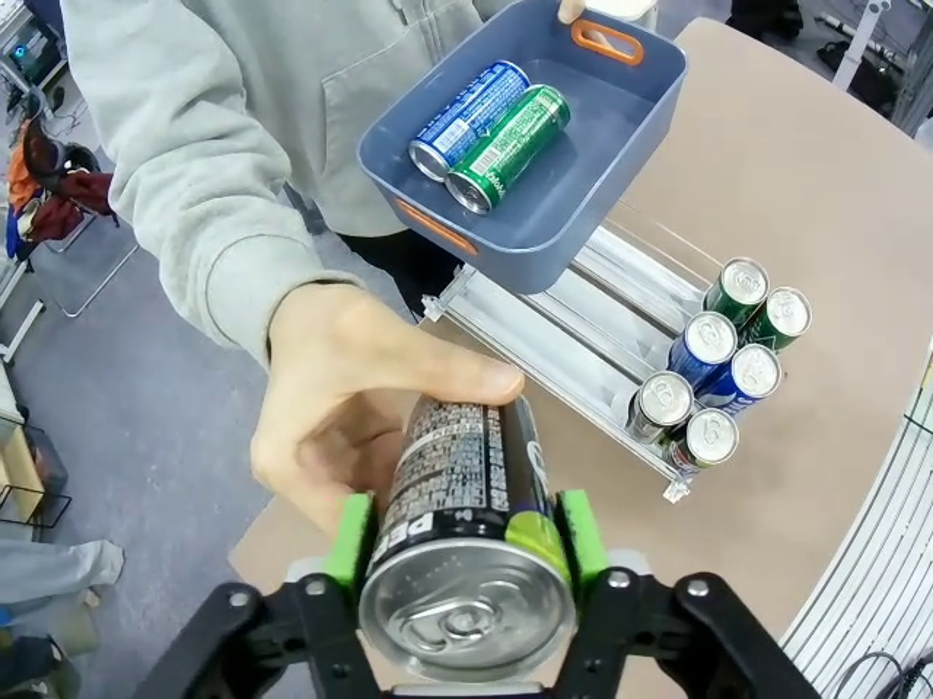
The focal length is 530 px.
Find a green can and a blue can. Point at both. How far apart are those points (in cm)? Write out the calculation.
Green can: pixel (490, 168), depth ≈ 42.3 cm
Blue can: pixel (448, 137), depth ≈ 43.5 cm
Offset across the image ≈ 5.0 cm
Depth offset = 43.5 − 42.3 = 1.2 cm
Straight-line distance = √(offset across the image² + depth offset²) = √(5.0² + 1.2²) = 5.1 cm
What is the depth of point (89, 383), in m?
1.791
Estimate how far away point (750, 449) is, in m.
0.550
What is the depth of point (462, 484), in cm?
12.8
